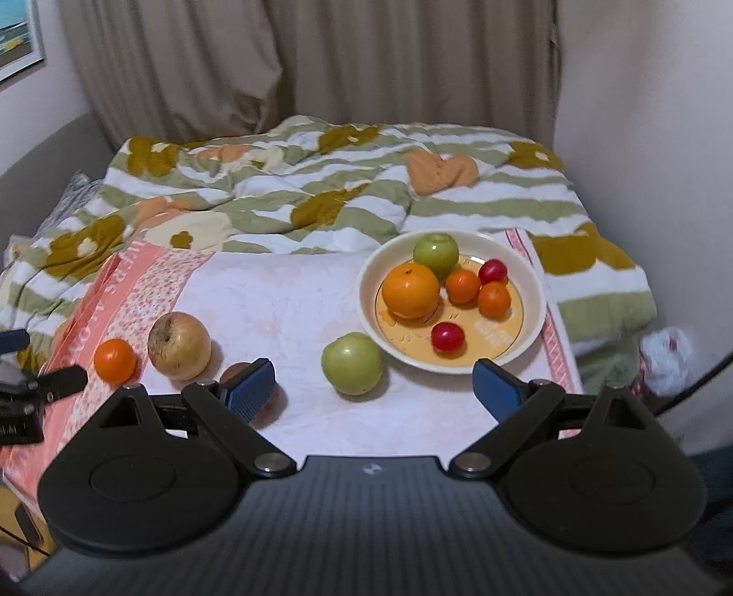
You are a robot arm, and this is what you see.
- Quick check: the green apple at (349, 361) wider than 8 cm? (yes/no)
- no
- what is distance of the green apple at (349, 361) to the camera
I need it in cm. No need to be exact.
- about 28 cm
